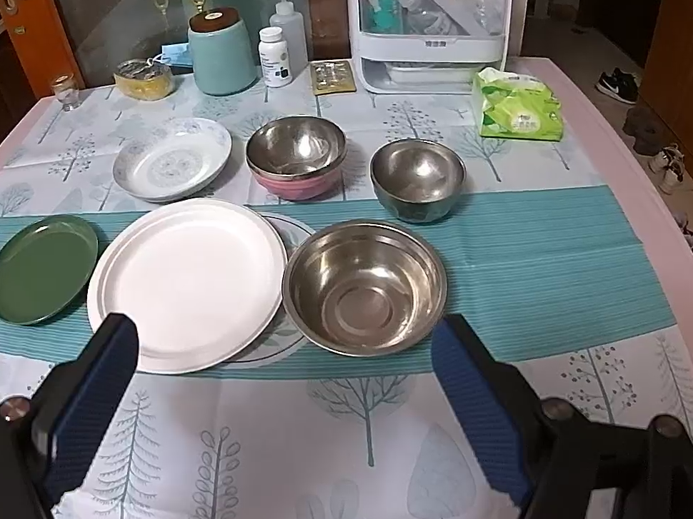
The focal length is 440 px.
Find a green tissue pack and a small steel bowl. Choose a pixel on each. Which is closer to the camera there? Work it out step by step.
Green tissue pack: pixel (519, 106), depth ≈ 55.4 cm
Small steel bowl: pixel (419, 176), depth ≈ 49.9 cm
Comparison: 49.9 < 55.4
Answer: small steel bowl
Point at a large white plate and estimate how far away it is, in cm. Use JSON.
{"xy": [193, 273], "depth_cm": 47.9}
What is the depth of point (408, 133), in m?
0.612
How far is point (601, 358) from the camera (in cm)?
32.9
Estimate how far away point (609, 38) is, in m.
2.353
